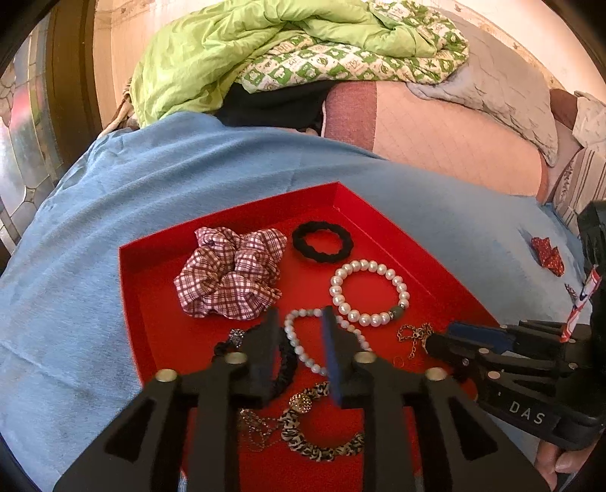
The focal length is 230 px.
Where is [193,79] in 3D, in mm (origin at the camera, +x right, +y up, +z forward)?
(-212, 342, 327)

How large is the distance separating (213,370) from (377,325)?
132 millimetres

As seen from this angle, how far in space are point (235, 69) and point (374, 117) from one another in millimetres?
325

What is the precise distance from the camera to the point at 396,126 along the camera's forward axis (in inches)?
16.49

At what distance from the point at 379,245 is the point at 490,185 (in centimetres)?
52.3

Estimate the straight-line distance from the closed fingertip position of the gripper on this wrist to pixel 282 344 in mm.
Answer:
32

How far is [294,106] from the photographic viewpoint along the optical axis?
1.465 ft

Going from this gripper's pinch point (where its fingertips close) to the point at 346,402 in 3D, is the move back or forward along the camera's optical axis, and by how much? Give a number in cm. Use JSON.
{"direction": "back", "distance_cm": 6.6}

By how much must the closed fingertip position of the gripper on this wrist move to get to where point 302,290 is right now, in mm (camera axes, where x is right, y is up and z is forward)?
(1, 5, 54)

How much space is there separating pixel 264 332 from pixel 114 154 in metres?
0.479

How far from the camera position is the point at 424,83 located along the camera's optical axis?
370 millimetres

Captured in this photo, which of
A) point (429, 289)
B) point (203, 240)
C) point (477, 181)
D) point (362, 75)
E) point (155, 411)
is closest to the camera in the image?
point (155, 411)

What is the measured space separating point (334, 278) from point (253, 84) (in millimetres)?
453

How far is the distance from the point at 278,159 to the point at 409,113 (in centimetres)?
32.0

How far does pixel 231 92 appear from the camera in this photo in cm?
41.5

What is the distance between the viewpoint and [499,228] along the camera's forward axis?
308 millimetres

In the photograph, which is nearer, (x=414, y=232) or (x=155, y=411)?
(x=155, y=411)

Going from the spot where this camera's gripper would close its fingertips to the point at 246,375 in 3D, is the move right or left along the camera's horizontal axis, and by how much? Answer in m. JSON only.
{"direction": "left", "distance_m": 0.019}

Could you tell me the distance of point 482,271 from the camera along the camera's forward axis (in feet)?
0.751

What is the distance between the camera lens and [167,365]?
0.125m

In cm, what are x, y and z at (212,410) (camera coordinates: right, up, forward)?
(-2.5, -4.5, 5.2)

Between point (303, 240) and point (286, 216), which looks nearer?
point (303, 240)

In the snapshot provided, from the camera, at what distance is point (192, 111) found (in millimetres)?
372

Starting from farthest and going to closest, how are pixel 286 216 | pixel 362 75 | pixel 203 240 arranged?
1. pixel 362 75
2. pixel 286 216
3. pixel 203 240

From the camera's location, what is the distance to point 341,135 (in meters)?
0.456

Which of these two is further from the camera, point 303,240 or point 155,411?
point 303,240

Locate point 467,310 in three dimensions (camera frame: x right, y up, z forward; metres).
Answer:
(0.148, -0.051, 0.164)
